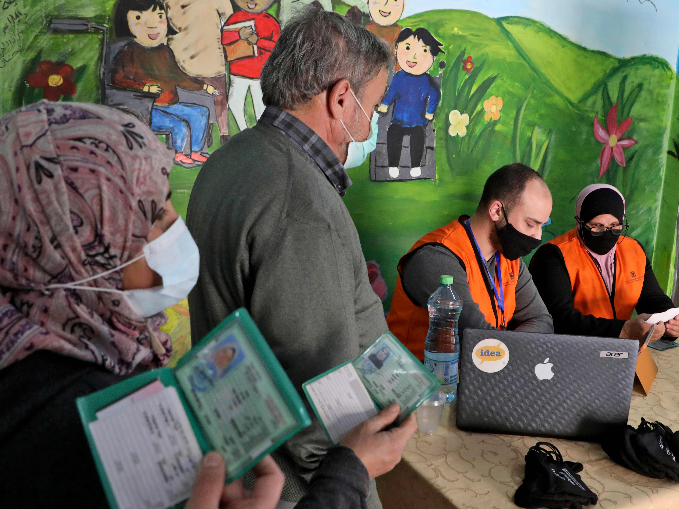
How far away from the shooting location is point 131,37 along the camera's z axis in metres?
2.36

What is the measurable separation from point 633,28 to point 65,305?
12.6ft

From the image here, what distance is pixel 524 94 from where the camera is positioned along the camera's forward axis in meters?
3.27

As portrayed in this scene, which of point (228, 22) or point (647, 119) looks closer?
point (228, 22)

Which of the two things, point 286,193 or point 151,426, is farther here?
point 286,193

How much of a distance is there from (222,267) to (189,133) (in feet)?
4.93

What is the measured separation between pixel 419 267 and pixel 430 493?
1.01 meters

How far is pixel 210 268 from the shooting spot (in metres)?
1.19

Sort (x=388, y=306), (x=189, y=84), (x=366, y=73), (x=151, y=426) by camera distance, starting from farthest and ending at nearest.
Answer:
(x=388, y=306) → (x=189, y=84) → (x=366, y=73) → (x=151, y=426)

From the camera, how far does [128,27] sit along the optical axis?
235 cm

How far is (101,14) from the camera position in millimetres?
2303

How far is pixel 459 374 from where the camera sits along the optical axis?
4.75 feet

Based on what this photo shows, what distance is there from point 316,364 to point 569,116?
298 centimetres

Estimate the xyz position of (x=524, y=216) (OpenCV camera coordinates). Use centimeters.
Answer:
(73, -15, 217)

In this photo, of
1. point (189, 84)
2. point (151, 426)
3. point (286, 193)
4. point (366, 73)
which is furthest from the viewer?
point (189, 84)

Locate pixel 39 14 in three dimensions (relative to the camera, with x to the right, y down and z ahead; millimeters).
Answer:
(-1102, -887, 2227)

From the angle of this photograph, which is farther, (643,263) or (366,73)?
(643,263)

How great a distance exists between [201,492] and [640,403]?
4.97 ft

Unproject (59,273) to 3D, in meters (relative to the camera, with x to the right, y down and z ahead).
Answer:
(-0.36, 0.03, 0.76)

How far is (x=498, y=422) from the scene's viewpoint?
56.9 inches

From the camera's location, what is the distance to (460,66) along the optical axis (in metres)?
3.05

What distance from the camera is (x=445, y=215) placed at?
3.16 meters

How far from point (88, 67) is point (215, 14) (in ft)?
1.85
